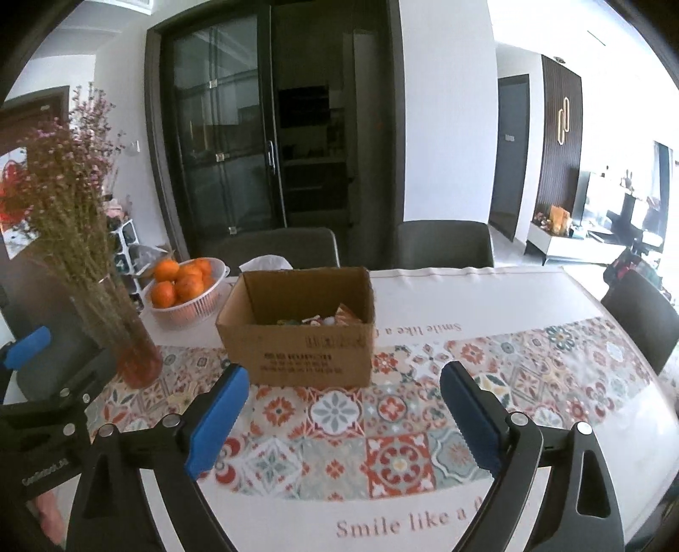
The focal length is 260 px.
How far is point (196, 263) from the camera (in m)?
0.67
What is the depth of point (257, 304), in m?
0.51
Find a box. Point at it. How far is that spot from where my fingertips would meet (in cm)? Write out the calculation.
Where the fingertips would meet: at (345, 364), depth ≈ 12.9 cm
Box: at (319, 357), depth ≈ 38.0 cm
Ahead = object depth - fingertip depth = 38.0 - 12.9 = 25.1 cm
Right of the fingertips ≈ -3.7 cm
Down from the fingertips ≈ 6.0 cm
Total distance = sqrt(ahead^2 + right^2 + down^2) = sqrt(25.1^2 + (-3.7)^2 + 6.0^2) = 26.1 cm
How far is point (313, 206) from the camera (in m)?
1.75
